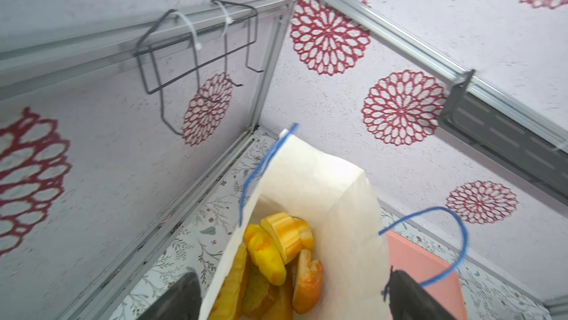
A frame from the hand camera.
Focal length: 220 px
Operator: Quick one: the slice wider than 2.7 cm? True or false?
Robot: true
Operator: In the camera image, is the tall cream paper bag @ (313,186) up or down from the slice?
Robot: up
